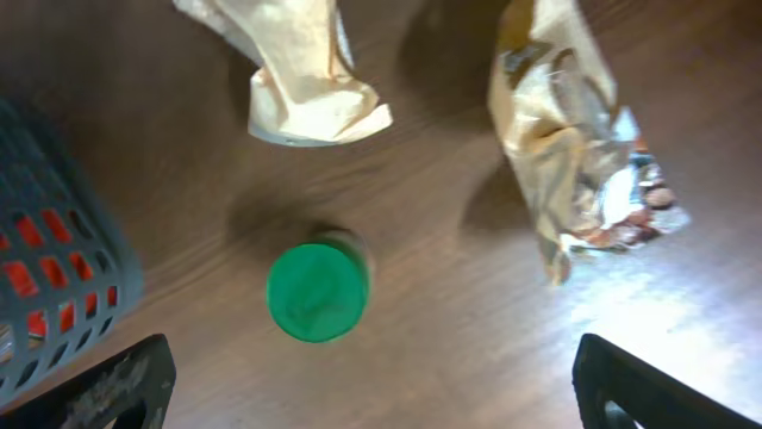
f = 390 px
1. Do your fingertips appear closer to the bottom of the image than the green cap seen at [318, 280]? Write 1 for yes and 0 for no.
1.
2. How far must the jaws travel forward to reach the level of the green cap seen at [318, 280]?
The green cap seen at [318, 280] is 5.2 in ahead.
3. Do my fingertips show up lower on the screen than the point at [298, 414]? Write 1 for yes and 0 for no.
0.
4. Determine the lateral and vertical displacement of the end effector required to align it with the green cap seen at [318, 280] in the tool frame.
To line the gripper up with the green cap seen at [318, 280] in its own frame, it should move 1.5 in to the left and 2.7 in down.
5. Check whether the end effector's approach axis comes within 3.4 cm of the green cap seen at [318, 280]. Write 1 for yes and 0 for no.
0
